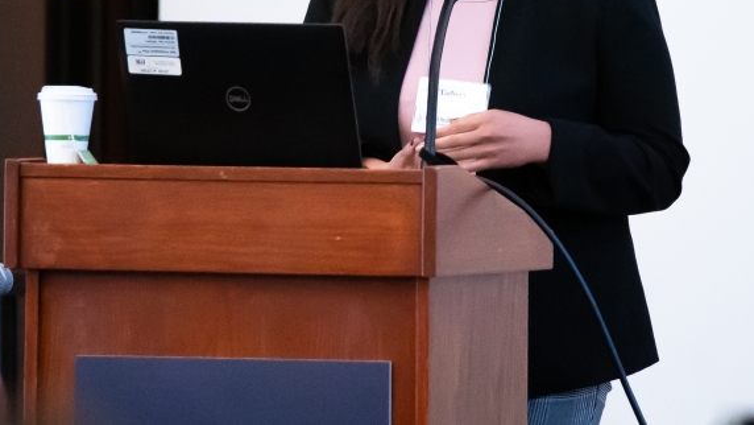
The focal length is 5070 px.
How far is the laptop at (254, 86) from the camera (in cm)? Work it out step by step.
Edges: (124, 92), (353, 97)
Physical size ≈ 30.7 cm
Size in the image = sqrt((353 - 124)^2 + (97 - 92)^2) = 229 px
Depth = focal length * physical size / size in the image = 5070 * 30.7 / 229 = 679.7 cm
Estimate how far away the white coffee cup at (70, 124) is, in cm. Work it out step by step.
Edges: (67, 85), (67, 163)
Physical size ≈ 10.7 cm
Size in the image = 163 - 85 = 78 px
Depth = focal length * physical size / size in the image = 5070 * 10.7 / 78 = 695.5 cm
